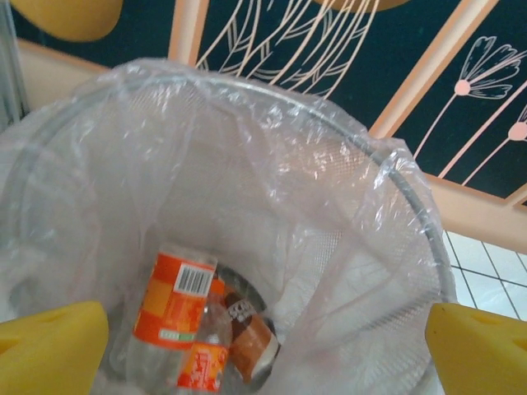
1. If only the orange-labelled bottle located at (174, 300) can be moved, which way, right or left, should it go in the camera image to line up with the gripper?
right
2. In a NumPy image array indexed as img[row, col] with row 0 at the top, is the row index of the orange-labelled bottle located at (174, 300) smaller than that of the smaller orange-red-labelled bottle located at (204, 362)?
yes
